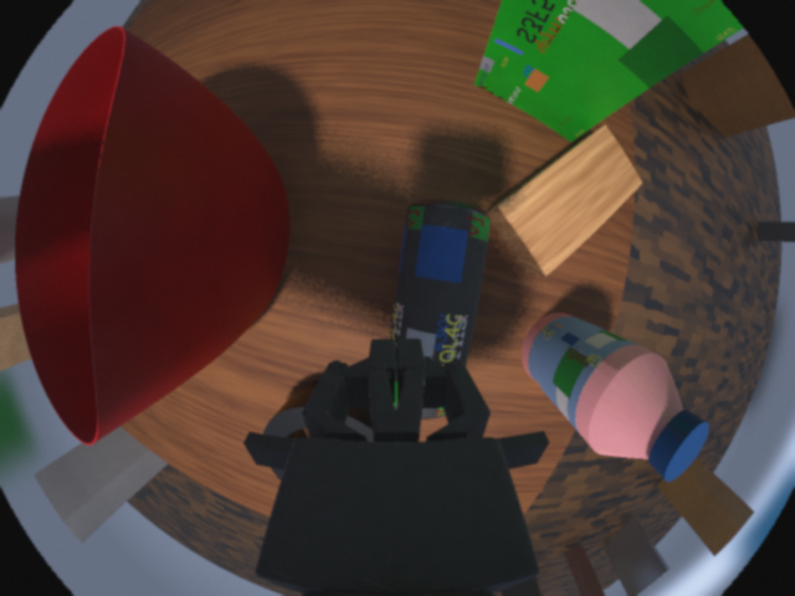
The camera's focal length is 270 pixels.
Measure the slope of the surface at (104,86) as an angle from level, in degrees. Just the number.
89

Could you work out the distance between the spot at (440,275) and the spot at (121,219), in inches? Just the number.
5.6

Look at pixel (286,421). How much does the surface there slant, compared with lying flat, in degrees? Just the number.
0

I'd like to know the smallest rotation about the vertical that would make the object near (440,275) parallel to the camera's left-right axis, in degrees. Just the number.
82

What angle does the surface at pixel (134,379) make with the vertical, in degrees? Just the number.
0

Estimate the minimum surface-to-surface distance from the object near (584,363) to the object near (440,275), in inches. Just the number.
2.0

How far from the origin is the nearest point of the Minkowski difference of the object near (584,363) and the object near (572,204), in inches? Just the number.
1.5

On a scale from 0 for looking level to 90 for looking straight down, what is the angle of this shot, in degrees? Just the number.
81

